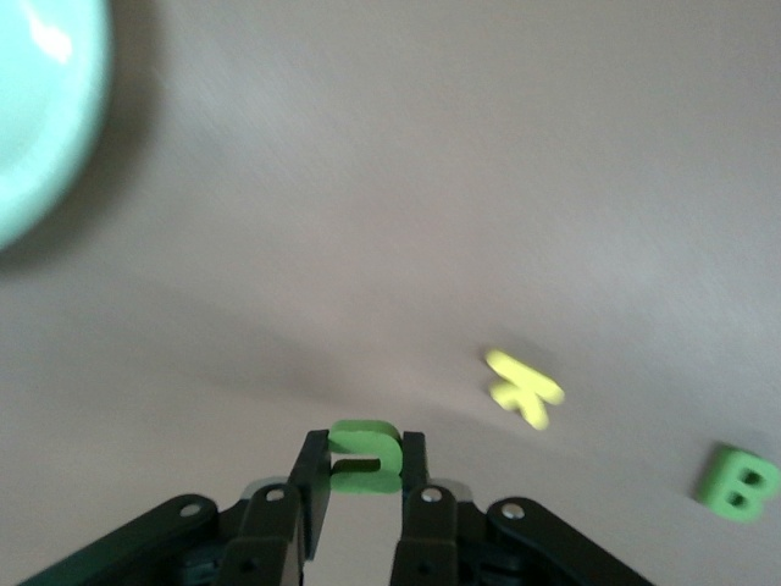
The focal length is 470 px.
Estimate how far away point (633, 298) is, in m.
0.205
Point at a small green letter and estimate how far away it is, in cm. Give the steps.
Position in the image: (741, 479)
Opposite edges: (725, 516), (755, 455)
Size in pixels = sqrt((755 - 725)**2 + (516 - 455)**2) = 68 px
Actual size ~ 3.1 cm
Depth = focal length * actual size / size in pixels = 470 * 3.1 / 68 = 21.4 cm
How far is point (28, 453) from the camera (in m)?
0.227
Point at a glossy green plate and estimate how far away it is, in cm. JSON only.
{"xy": [55, 42], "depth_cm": 19.2}
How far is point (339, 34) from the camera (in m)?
0.192
